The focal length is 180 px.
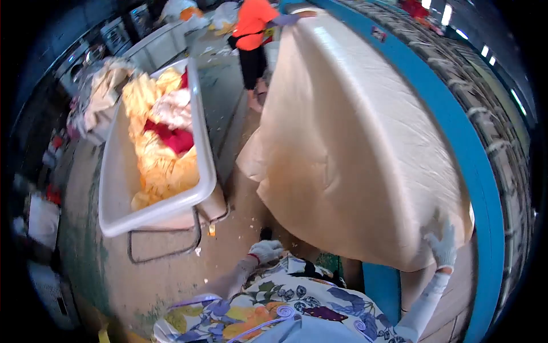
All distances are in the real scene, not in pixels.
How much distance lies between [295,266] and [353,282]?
1384 millimetres

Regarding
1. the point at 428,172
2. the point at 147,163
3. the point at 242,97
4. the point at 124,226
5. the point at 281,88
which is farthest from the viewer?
the point at 242,97

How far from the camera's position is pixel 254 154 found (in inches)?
63.71

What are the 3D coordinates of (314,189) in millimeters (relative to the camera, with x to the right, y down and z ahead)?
(313, 176, 1391)

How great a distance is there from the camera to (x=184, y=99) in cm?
103.8

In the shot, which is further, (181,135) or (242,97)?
(242,97)

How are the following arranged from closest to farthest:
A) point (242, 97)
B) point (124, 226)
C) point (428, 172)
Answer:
point (428, 172) < point (124, 226) < point (242, 97)

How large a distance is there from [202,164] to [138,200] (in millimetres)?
619

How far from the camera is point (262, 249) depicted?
52.5 centimetres

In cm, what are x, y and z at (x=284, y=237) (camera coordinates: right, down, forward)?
(6.5, 54.6, 129.8)

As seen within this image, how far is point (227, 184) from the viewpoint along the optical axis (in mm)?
1540

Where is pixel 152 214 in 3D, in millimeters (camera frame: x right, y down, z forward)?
(-603, 226, 681)

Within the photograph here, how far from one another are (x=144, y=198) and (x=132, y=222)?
286mm

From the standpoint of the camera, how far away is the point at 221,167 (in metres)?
1.575

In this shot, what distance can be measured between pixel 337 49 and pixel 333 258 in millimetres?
1472

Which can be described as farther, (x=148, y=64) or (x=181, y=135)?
(x=148, y=64)

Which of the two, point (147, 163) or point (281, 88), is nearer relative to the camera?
point (147, 163)

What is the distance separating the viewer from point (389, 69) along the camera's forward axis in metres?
0.616

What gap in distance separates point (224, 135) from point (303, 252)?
1.316 m

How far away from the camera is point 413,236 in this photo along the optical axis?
1.218 feet

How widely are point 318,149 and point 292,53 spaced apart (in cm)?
94.5

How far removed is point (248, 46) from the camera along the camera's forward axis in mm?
1171

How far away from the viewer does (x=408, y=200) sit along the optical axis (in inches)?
16.01
